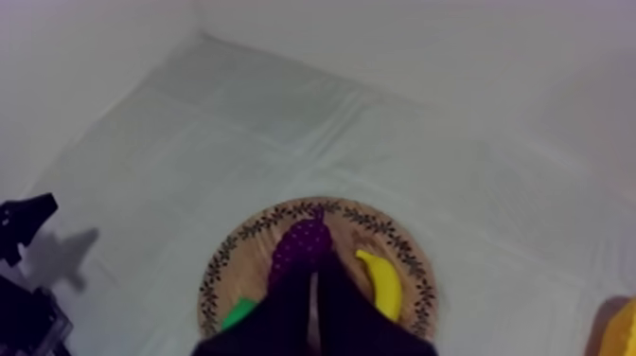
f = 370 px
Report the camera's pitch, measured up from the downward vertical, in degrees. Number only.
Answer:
37
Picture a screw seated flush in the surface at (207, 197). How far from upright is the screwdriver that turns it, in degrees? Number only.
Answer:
0
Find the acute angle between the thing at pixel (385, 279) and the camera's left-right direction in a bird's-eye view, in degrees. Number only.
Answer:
75
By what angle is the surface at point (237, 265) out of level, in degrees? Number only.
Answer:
2
